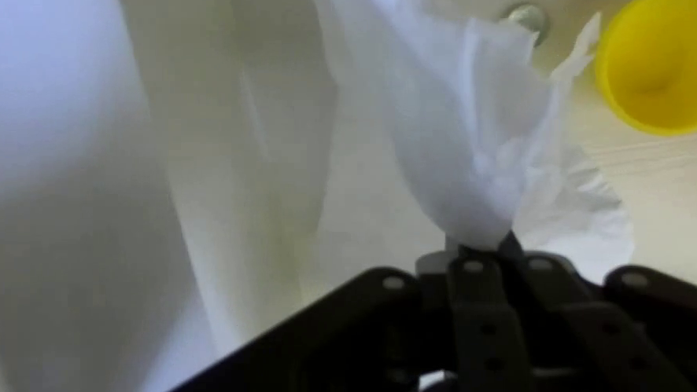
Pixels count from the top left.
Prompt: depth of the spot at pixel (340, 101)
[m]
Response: 0.286 metres.

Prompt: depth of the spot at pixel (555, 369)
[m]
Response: 0.104 metres.

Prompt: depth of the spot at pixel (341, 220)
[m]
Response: 0.303 metres.

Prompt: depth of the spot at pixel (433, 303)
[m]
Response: 0.124 metres.

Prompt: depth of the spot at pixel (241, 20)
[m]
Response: 0.281 metres.

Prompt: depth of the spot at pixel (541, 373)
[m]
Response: 0.099 metres.

